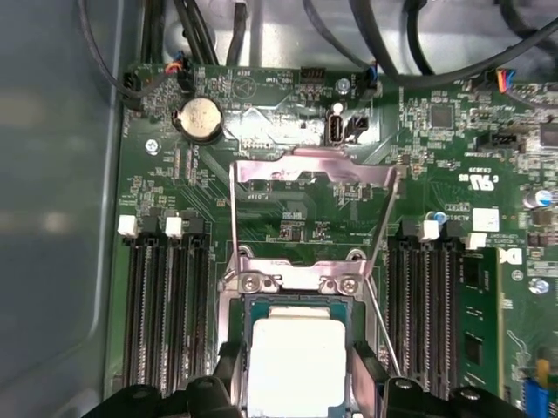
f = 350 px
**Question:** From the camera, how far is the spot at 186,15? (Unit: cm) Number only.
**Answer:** 18.6

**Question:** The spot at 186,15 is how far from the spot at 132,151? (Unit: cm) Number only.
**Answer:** 8.1

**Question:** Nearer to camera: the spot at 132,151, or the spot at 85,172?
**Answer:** spot at 85,172

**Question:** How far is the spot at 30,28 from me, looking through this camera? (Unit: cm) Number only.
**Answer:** 11.0

